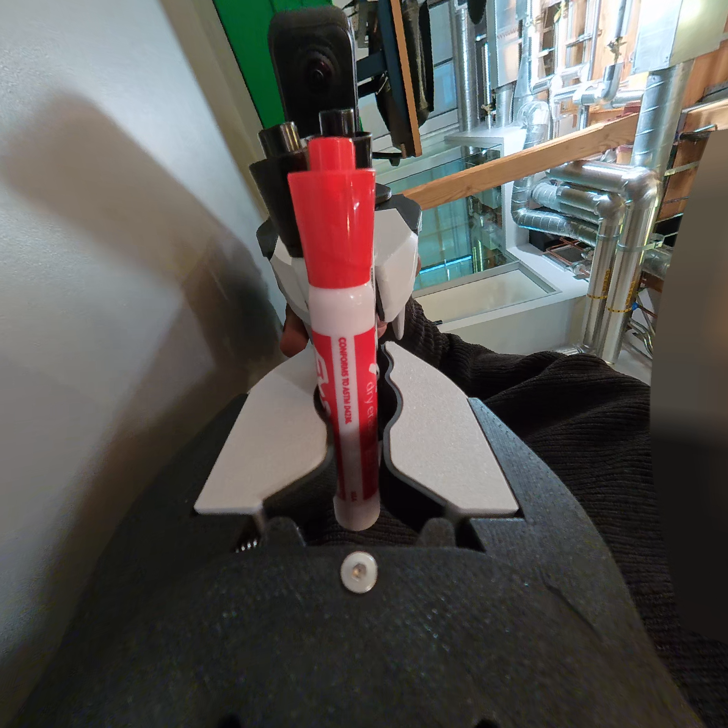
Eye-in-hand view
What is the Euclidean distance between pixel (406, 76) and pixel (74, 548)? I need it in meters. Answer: ~1.77 metres
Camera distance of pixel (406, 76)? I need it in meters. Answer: ~1.29 metres
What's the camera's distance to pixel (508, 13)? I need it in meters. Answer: ~3.60 metres
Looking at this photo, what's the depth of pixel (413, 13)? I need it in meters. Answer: ~1.23 metres
